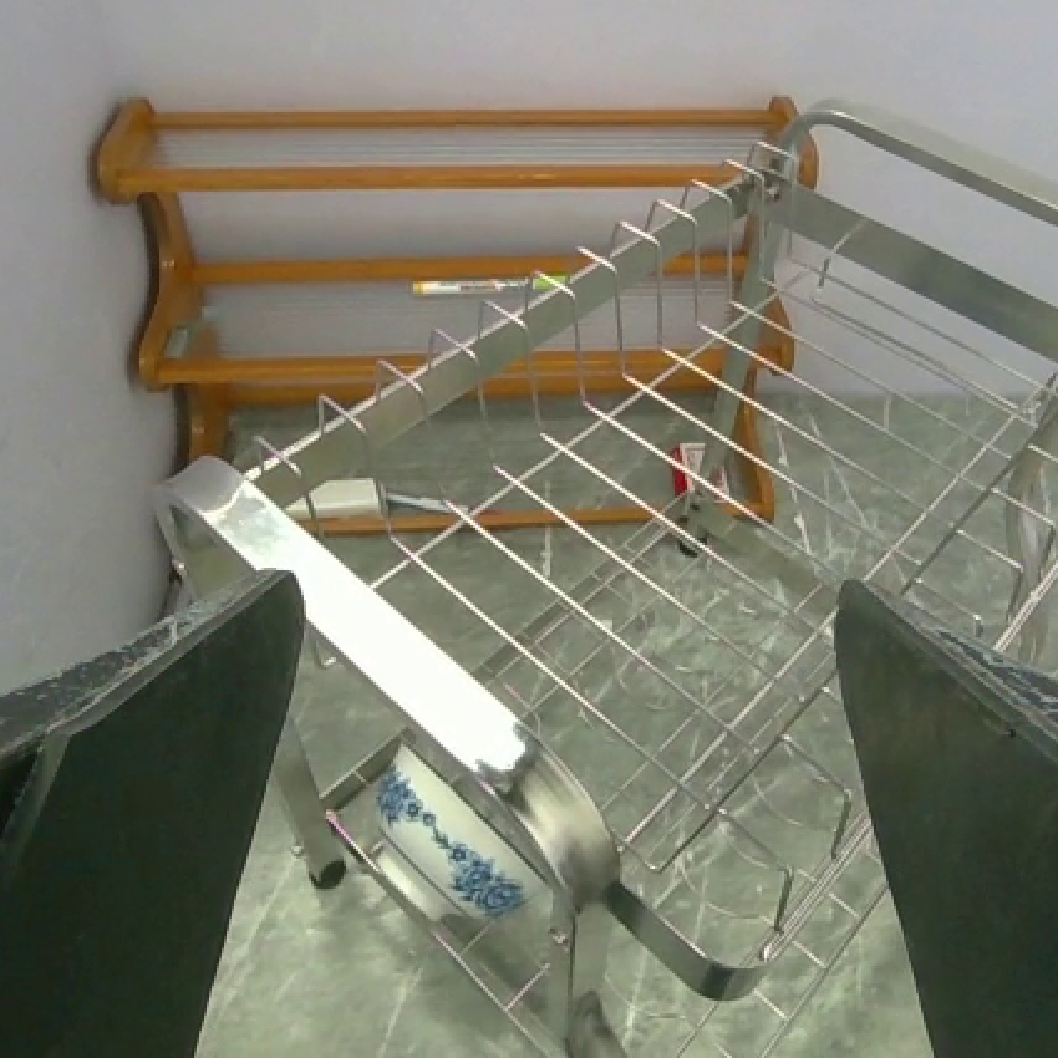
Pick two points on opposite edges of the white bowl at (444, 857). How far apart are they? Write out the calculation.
Actual span ~ 9.7 cm
Opposite edges: (376, 792), (503, 915)
Span in the image = sqrt((503 - 376)**2 + (915 - 792)**2) = 177 px
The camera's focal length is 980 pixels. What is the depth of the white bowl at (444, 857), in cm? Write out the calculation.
Distance = focal length * actual span / span in the image = 980 * 9.7 / 177 = 53.7 cm
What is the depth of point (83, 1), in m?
0.642
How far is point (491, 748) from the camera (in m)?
0.255
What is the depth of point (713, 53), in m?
0.723
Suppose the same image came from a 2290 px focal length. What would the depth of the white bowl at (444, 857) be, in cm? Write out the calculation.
Distance = focal length * actual span / span in the image = 2290 * 9.7 / 177 = 125.5 cm
